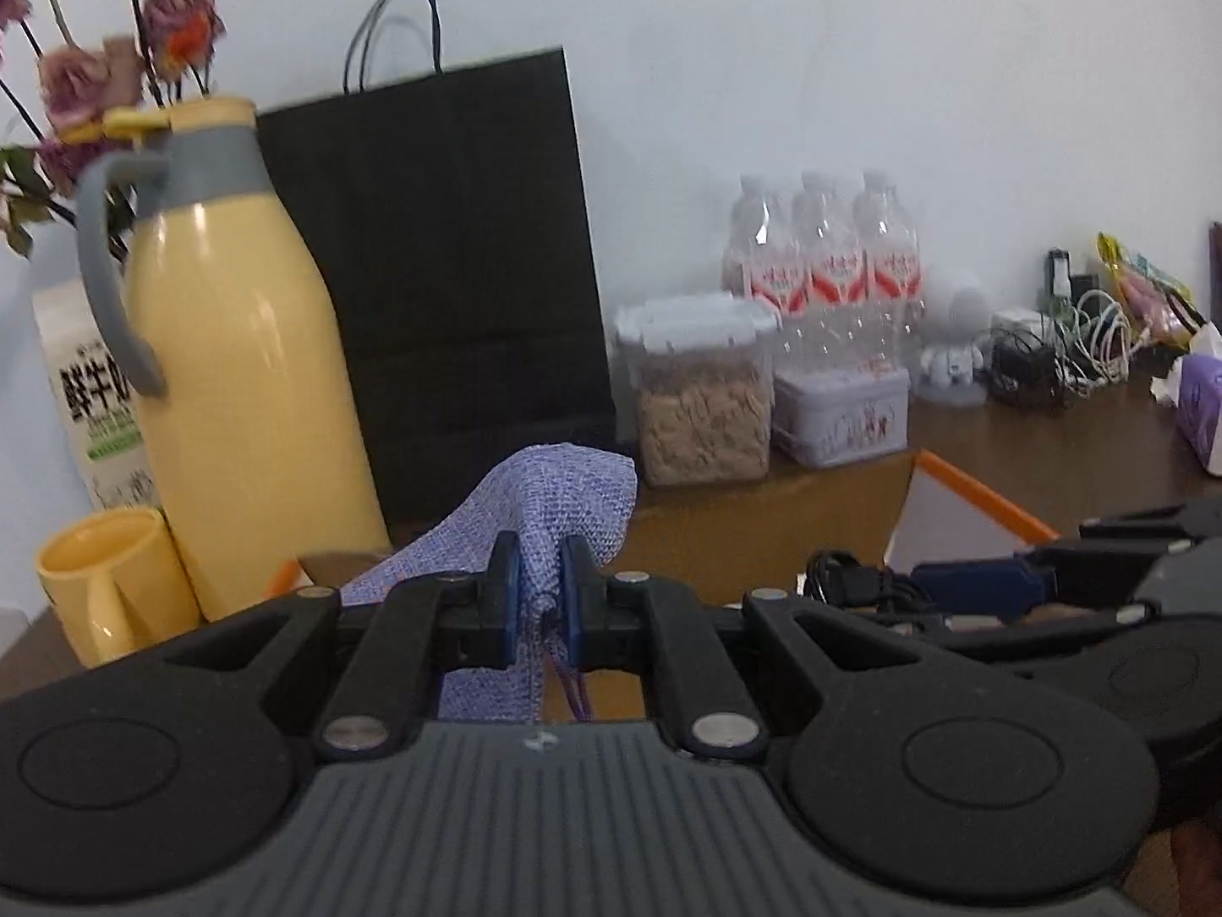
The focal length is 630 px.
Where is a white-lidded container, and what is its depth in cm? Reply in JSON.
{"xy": [699, 356], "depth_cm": 43.2}
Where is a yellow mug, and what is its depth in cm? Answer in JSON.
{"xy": [117, 585], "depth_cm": 27.4}
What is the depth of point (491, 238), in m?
0.425
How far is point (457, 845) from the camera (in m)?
0.043
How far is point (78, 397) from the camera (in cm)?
36.7
